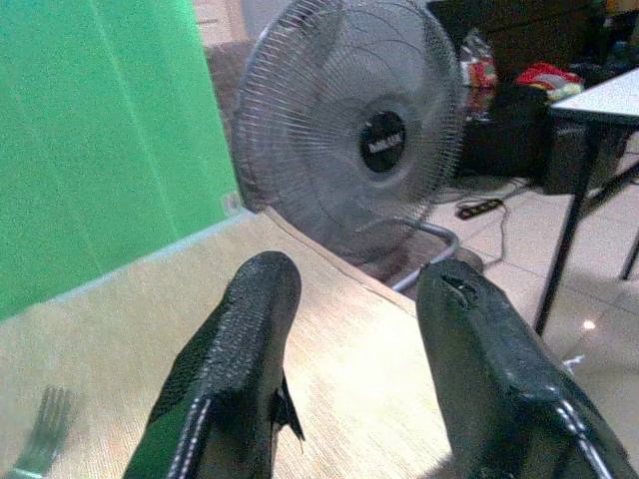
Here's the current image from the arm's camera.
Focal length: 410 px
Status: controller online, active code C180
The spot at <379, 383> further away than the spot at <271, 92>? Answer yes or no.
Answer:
no
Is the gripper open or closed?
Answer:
The gripper is open.
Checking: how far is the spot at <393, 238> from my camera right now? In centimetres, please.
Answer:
74.3 centimeters
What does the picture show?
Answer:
A dark two-fingered gripper is held over a light brown board, with a fork at the lower left and a large fan behind.
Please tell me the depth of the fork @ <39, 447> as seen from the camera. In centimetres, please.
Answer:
24.3 centimeters
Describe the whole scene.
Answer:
Two dark gripper fingers reach over a light brown surface bordered by a bright green panel, with a fork near the left edge. Behind it, a large round fan stands on a tiled floor. A white-topped table with dark legs is on the right, and a power strip lies on the floor.
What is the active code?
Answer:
C180
